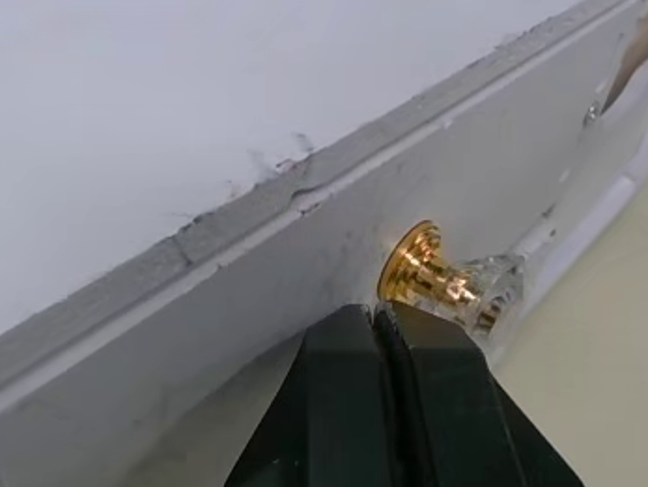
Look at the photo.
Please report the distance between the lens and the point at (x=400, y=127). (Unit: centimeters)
8.6 centimeters
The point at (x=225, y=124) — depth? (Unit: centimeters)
7.6 centimeters
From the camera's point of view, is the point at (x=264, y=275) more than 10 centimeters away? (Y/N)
N
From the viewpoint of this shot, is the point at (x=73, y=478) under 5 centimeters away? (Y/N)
N
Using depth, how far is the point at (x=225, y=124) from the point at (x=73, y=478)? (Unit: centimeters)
3.8 centimeters
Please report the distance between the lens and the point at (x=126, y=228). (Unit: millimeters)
63 millimeters
